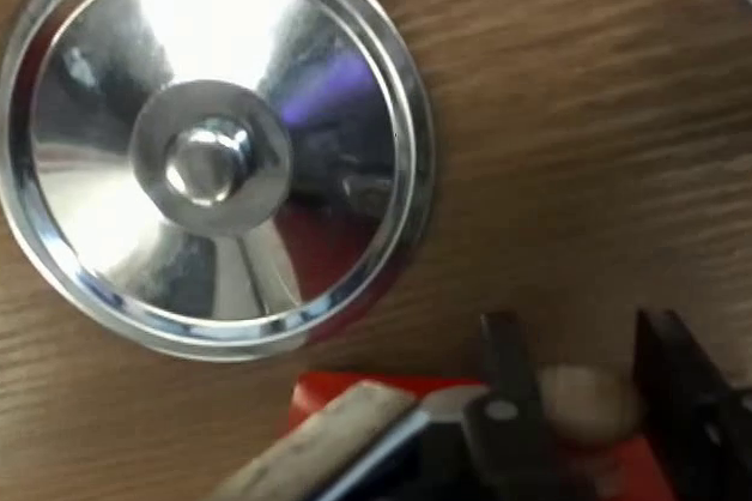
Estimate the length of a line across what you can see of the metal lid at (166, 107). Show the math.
Physical size ≈ 10.2 cm
Edge pixels: (23, 9), (396, 267)
Size in the image = √((396 - 23)² + (267 - 9)²) = 454 px
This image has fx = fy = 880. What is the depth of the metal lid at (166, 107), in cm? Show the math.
Depth = focal length · physical size / size in the image = 880 · 10.2 / 454 = 19.8 cm
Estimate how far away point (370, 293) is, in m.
0.215
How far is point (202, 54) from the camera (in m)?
0.197
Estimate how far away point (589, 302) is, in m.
0.219
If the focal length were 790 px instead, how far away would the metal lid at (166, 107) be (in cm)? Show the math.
Depth = focal length · physical size / size in the image = 790 · 10.2 / 454 = 17.7 cm
